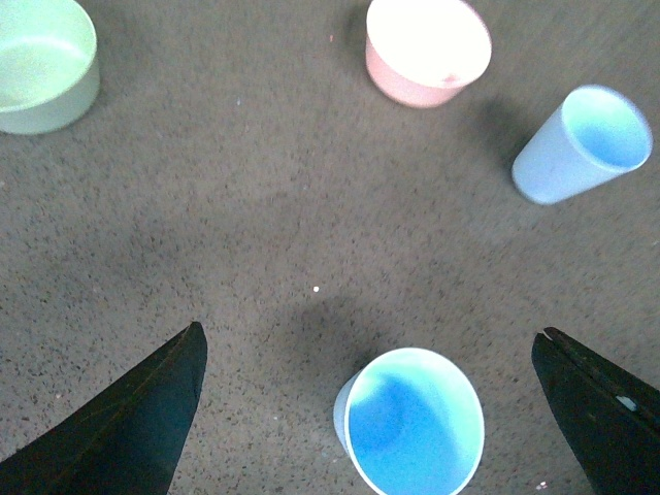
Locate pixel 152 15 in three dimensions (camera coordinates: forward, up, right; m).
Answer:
(0.379, 0.221, -0.165)

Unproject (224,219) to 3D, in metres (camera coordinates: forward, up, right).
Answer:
(0.320, 0.026, -0.082)

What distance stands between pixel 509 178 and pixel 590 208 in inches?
3.33

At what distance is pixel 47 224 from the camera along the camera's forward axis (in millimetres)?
292

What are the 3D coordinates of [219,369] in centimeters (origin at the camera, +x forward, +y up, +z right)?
(27.9, -7.9, -7.5)

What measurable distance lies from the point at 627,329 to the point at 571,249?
81 millimetres

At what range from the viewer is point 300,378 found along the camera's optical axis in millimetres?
287

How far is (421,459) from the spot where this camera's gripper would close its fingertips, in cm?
18.1

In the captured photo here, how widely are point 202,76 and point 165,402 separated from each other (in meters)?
0.351

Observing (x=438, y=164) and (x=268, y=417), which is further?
(x=438, y=164)

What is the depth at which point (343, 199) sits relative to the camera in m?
0.346

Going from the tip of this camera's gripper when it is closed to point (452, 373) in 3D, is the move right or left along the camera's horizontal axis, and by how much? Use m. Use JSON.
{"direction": "right", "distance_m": 0.060}

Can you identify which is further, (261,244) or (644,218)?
(644,218)

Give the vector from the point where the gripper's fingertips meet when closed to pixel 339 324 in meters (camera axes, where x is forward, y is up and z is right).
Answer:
(0.205, -0.031, -0.001)

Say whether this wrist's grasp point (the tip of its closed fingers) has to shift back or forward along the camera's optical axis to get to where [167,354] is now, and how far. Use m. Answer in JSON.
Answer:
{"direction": "back", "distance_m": 0.017}

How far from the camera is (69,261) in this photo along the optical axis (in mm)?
286

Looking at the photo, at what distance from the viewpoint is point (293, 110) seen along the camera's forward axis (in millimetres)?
370

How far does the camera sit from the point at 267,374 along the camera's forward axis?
28.4cm

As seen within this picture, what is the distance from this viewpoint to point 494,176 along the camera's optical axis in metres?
0.384

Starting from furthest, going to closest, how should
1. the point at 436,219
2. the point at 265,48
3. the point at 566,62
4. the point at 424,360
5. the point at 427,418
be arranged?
the point at 566,62
the point at 265,48
the point at 436,219
the point at 427,418
the point at 424,360

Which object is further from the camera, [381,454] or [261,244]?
[261,244]

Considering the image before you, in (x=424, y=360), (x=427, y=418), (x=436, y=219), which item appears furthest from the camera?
(x=436, y=219)

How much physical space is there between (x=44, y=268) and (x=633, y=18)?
2.295 ft

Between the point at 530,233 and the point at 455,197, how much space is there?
0.076 m

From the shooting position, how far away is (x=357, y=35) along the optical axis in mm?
422

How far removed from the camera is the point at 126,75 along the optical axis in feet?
1.147

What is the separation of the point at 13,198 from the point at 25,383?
0.132m
